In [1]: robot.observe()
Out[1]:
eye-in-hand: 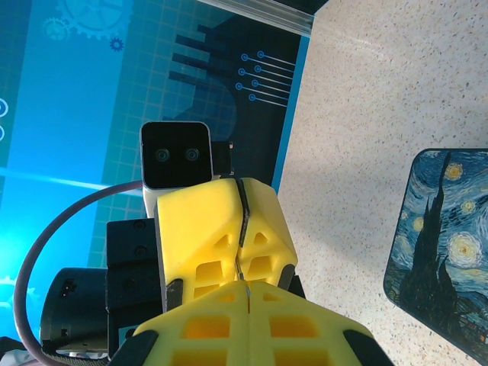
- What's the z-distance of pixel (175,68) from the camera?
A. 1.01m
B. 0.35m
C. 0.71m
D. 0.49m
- C. 0.71m
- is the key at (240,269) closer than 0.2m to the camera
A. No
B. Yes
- B. Yes
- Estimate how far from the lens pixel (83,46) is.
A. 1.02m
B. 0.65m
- B. 0.65m
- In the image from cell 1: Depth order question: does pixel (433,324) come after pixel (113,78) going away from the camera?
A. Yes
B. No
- B. No
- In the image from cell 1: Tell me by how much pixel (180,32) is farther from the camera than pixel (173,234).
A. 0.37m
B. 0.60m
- B. 0.60m
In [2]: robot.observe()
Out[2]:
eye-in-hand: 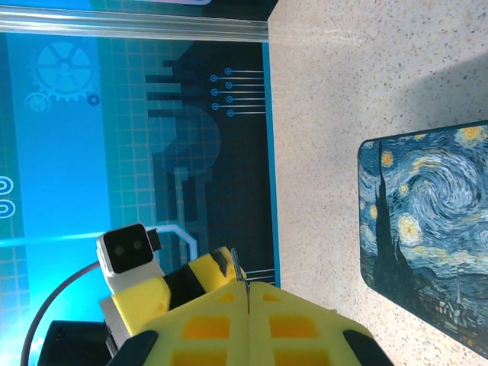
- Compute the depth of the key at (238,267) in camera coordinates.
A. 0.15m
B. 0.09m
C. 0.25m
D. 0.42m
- C. 0.25m
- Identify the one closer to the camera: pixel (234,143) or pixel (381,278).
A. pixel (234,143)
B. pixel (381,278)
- B. pixel (381,278)
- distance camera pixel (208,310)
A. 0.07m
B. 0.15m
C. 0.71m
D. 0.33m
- A. 0.07m
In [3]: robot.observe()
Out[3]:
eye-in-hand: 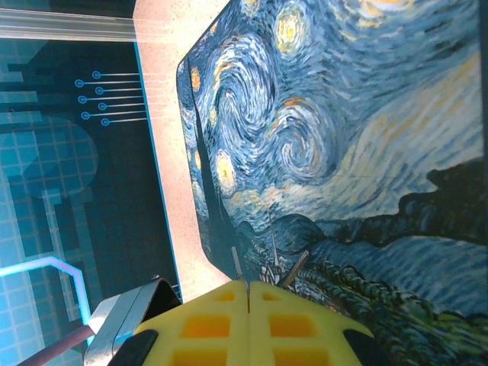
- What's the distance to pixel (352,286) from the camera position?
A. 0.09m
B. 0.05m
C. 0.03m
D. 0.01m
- A. 0.09m
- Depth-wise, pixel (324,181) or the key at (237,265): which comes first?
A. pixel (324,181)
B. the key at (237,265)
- A. pixel (324,181)
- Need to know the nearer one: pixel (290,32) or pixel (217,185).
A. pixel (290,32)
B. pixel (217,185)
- A. pixel (290,32)
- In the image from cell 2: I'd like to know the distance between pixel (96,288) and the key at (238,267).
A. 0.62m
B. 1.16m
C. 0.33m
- A. 0.62m
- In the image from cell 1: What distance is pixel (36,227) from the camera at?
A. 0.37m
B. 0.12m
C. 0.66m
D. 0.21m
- C. 0.66m
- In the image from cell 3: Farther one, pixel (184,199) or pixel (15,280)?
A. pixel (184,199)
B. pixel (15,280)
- B. pixel (15,280)
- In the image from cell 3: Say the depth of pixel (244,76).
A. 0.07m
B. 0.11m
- B. 0.11m
